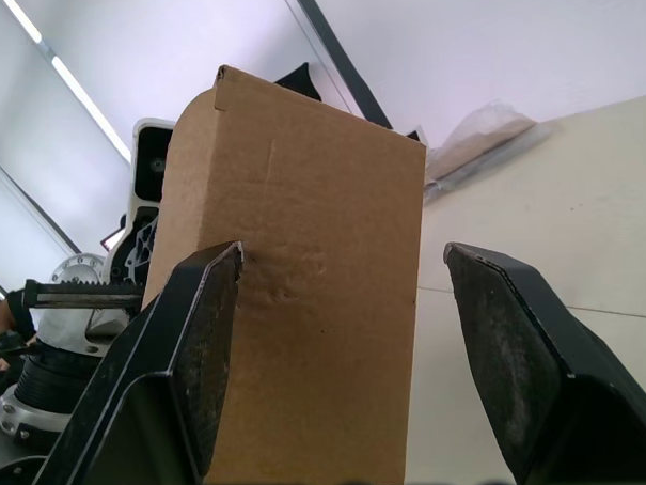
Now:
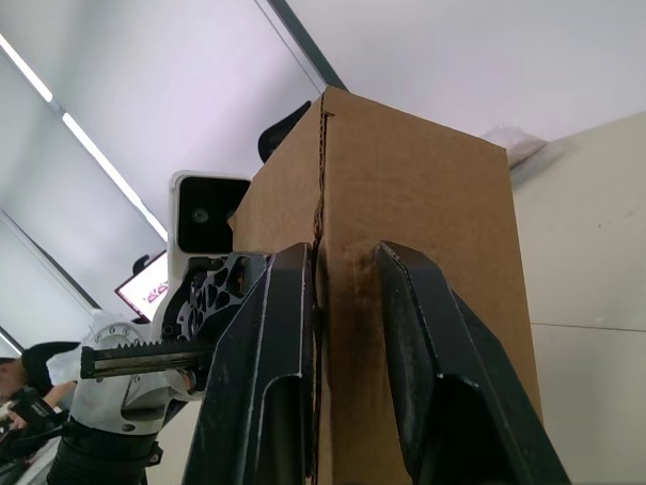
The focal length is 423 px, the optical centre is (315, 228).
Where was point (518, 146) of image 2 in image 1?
[506, 125]
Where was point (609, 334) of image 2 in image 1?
hidden
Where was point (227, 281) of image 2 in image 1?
moved
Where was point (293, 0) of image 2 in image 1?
out of view
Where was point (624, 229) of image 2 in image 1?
[593, 212]
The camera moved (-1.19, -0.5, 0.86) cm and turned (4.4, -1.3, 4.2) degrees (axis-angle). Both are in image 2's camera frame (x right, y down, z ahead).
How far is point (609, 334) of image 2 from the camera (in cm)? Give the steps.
Match in image 1: hidden, so can't triangulate
Depth ≈ 30.6 cm
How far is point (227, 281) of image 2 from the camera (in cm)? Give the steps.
Match in image 1: it moved, so can't triangulate
Depth ≈ 15.7 cm
